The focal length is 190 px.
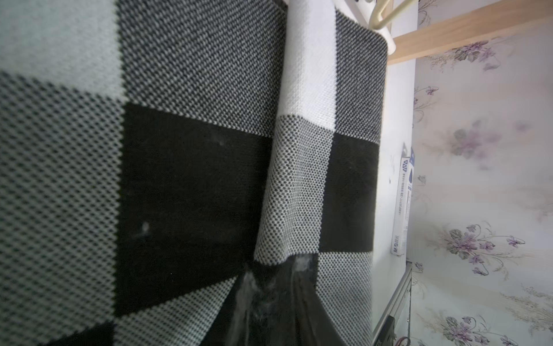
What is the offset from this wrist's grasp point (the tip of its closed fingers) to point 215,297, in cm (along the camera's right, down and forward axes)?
(-2.9, 1.0, 0.4)

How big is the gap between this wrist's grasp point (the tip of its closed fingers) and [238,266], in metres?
0.023

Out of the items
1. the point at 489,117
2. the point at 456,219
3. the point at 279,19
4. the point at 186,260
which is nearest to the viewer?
the point at 186,260

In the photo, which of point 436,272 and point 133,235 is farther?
point 436,272

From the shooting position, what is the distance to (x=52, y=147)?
0.187 ft

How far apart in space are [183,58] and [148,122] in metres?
0.029

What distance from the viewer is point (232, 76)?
9.6 cm

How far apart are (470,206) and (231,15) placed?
0.646m

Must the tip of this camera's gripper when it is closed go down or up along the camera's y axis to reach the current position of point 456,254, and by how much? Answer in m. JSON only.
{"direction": "down", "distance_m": 0.149}

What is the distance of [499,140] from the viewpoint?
1.416 ft

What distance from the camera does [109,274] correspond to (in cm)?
6.8

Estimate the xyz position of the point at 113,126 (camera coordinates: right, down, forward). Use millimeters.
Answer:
(-54, -14, 66)

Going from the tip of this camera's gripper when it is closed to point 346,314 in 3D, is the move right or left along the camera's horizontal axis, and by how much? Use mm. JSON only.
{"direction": "right", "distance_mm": 50}

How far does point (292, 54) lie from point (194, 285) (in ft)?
0.393

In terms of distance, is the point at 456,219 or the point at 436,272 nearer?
the point at 456,219

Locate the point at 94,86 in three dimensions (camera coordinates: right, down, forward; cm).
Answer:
(-5.8, -2.5, 6.2)

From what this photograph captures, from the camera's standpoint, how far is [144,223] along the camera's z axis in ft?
0.246

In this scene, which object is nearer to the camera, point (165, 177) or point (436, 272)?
point (165, 177)

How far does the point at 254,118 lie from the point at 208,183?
42mm

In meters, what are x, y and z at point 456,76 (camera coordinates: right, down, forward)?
(0.448, -0.215, 0.471)

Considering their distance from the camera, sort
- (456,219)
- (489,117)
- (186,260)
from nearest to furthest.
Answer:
(186,260) < (489,117) < (456,219)

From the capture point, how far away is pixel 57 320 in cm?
6.0

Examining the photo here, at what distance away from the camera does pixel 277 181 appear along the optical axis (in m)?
0.103

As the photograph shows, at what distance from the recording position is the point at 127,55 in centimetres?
6.7

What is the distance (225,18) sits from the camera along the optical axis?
0.092 meters

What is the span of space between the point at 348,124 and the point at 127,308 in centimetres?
14.5

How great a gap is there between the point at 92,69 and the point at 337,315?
169 millimetres
